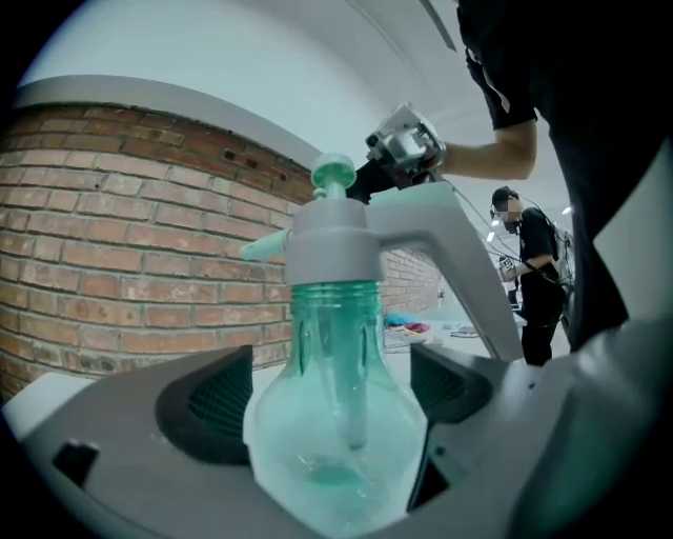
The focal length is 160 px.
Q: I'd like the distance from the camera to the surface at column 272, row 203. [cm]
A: approx. 46.8 centimetres
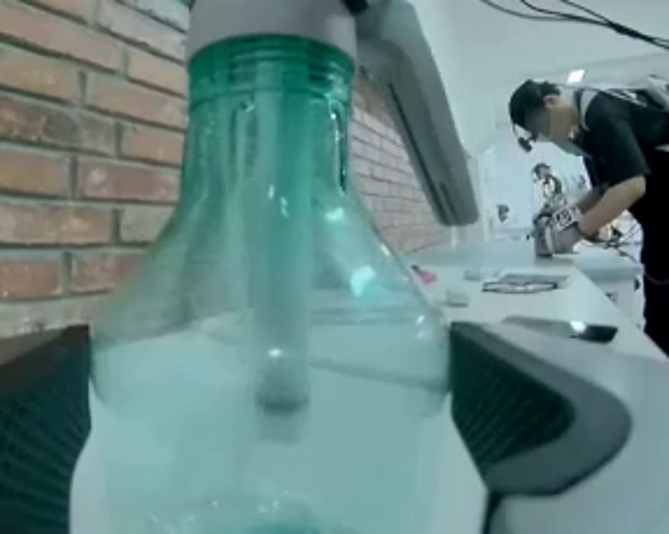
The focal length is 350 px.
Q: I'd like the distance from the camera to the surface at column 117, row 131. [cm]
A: approx. 38.0 centimetres
